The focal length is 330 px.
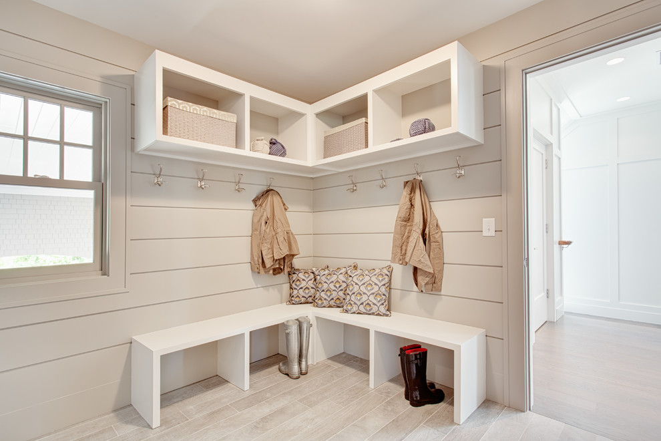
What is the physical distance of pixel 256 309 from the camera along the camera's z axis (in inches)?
110

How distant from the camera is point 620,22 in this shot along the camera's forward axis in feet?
5.47

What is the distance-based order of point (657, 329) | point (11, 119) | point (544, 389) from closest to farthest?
1. point (11, 119)
2. point (544, 389)
3. point (657, 329)

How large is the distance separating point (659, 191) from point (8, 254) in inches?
226

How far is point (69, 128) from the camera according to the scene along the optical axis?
2.03 metres

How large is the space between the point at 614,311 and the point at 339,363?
11.7ft

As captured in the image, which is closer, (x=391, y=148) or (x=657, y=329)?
(x=391, y=148)

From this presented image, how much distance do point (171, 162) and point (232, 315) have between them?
123 centimetres

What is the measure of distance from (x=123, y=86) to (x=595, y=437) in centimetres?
337

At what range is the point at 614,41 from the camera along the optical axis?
66.8 inches

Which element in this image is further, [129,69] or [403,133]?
[403,133]

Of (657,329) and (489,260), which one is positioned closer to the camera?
(489,260)

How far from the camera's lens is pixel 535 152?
11.5 feet

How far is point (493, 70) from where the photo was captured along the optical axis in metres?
2.11

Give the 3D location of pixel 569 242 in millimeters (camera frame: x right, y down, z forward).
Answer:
(2837, 266, 3971)

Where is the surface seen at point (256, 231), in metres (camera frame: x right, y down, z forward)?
(-0.61, 0.09, 2.78)

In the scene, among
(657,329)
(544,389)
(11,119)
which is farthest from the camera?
(657,329)

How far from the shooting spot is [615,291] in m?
4.00

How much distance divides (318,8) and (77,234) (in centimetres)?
198

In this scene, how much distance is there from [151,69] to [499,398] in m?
2.91

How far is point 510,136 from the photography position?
2.04 meters

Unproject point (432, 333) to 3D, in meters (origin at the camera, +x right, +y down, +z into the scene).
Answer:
(0.64, 0.71, 2.09)

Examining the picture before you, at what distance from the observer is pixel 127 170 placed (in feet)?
7.01
